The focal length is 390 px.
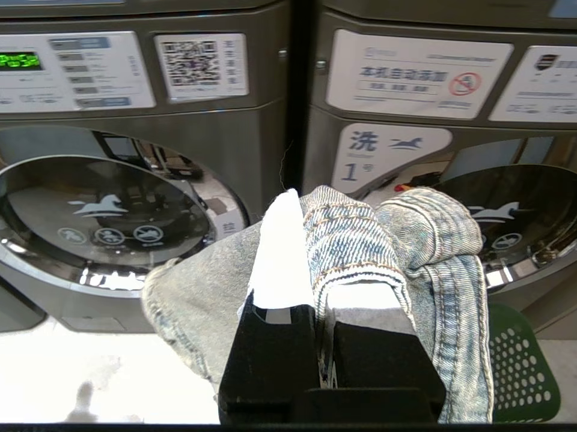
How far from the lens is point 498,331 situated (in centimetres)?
102.0

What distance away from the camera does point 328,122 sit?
535 mm

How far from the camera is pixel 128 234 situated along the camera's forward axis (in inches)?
29.74

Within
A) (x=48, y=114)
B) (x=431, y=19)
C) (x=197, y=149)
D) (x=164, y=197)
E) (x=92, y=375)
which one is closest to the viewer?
(x=431, y=19)

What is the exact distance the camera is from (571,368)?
3.917 feet

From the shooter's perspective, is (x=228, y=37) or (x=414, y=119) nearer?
(x=228, y=37)

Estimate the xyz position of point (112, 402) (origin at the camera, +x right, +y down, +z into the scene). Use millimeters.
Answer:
(-499, 527, 1083)

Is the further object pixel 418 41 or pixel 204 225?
pixel 204 225

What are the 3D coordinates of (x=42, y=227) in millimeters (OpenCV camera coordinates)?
(-466, 22, 725)

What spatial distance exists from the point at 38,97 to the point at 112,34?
5.49 inches

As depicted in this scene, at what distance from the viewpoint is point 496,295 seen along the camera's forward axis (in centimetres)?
92.9

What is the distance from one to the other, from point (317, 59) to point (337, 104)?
0.202 ft

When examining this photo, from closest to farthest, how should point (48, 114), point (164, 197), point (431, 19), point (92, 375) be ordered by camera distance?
1. point (431, 19)
2. point (48, 114)
3. point (164, 197)
4. point (92, 375)

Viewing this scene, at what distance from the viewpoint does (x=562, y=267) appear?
34.15 inches

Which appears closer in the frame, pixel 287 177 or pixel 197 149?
pixel 197 149

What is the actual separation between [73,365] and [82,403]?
116 mm

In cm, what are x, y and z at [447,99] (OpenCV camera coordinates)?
(19.5, -14.4, 48.5)

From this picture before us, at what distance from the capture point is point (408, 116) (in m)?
0.51

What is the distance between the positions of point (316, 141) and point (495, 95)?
23.4 cm

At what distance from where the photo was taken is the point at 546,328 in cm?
115.9

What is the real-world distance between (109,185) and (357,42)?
0.45 metres

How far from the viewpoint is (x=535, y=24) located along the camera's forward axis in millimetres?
404

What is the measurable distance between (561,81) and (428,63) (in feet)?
0.52
